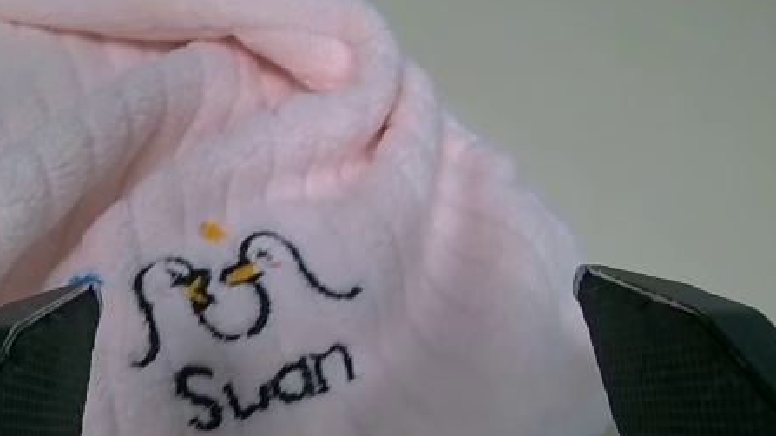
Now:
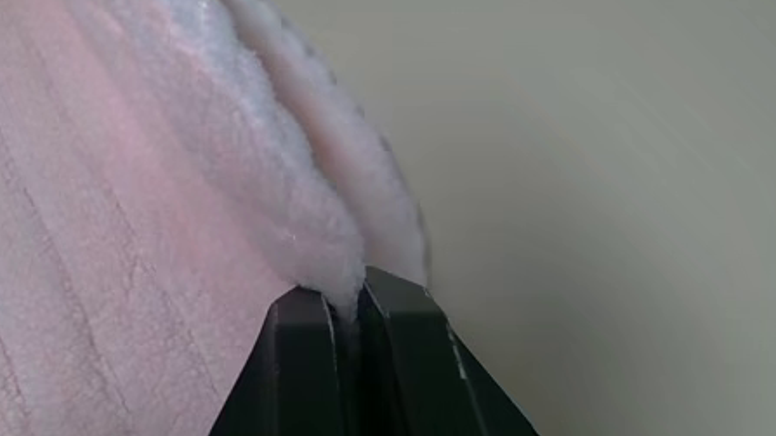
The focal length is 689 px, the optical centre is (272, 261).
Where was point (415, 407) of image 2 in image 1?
on the gripper
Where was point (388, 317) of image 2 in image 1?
on the gripper
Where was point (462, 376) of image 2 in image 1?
on the gripper
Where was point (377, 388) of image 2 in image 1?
on the gripper
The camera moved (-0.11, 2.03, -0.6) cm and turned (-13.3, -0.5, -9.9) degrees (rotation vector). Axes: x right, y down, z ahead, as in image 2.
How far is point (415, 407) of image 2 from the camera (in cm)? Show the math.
Match in image 1: it moves with the camera, so can't triangulate
Depth by eye ≈ 6.4 cm
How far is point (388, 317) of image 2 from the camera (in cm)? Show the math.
Match in image 1: it moves with the camera, so can't triangulate
Depth by eye ≈ 7.4 cm
